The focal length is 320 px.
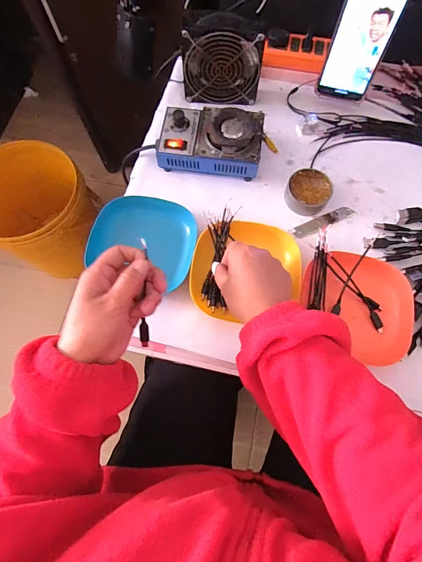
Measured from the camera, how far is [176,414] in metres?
0.477

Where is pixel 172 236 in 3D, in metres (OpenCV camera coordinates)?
(-0.053, -0.062, 0.453)

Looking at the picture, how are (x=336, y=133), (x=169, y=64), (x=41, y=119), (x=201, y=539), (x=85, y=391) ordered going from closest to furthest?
(x=201, y=539) < (x=85, y=391) < (x=336, y=133) < (x=169, y=64) < (x=41, y=119)

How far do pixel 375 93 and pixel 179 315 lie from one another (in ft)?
1.582

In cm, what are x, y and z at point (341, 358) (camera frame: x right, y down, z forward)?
(12.0, 7.1, 29.9)

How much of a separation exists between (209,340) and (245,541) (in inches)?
8.45

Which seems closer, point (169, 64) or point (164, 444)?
point (164, 444)

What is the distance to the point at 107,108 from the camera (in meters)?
0.897

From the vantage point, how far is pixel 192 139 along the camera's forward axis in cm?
47.6

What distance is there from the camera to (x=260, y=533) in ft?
0.837

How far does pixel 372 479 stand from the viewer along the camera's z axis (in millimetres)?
256

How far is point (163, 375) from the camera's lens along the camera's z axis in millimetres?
481

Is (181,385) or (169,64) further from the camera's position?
(169,64)

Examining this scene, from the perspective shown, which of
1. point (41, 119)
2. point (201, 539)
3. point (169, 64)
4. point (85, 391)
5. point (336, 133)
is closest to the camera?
point (201, 539)

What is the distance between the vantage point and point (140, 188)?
496 mm

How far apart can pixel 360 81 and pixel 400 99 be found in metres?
0.094

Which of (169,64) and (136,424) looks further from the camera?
(169,64)

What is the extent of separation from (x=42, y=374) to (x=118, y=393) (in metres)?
0.069

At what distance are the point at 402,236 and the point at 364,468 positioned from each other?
317 millimetres

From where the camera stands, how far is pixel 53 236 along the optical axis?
746mm

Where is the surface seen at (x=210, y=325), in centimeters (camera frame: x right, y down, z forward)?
(-0.1, 5.8, 42.9)

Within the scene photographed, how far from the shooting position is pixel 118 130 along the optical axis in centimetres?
95.7

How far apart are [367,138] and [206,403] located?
1.596ft
